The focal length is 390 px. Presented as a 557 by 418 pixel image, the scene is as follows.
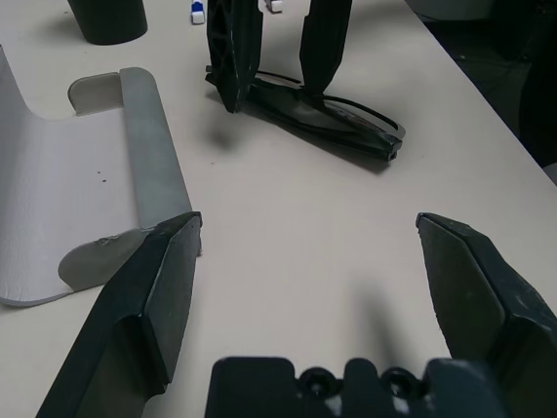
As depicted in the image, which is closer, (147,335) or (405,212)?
(147,335)

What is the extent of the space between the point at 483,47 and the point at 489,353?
227.3cm

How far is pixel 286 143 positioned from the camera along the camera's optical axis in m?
0.228

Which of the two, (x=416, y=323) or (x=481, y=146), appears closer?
(x=416, y=323)

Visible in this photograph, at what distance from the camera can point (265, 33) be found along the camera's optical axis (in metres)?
0.350

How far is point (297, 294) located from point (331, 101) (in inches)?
5.73

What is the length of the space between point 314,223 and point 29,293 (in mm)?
126

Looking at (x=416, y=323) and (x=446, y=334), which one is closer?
(x=446, y=334)

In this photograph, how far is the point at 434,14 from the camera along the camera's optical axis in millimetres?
1951

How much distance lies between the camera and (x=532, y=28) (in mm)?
1675

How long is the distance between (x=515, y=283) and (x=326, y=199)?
11.6 cm

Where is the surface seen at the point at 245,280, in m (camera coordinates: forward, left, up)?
(0.162, 0.014, -0.030)

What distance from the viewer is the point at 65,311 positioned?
0.512 feet

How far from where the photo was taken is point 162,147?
0.639ft

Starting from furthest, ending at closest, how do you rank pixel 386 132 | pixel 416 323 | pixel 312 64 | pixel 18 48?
pixel 18 48 > pixel 312 64 > pixel 386 132 > pixel 416 323

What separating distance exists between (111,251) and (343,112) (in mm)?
146

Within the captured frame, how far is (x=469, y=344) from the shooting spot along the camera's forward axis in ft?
0.290

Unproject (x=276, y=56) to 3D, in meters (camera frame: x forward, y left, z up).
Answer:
(0.315, 0.001, 0.127)

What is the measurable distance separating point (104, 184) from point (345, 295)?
0.141 m

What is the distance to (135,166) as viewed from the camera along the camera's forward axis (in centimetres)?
18.1

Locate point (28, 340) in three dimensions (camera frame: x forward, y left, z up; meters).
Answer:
(0.148, 0.096, -0.051)

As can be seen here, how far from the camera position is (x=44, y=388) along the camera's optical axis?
0.135 metres

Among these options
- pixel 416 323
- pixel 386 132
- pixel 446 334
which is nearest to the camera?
pixel 446 334
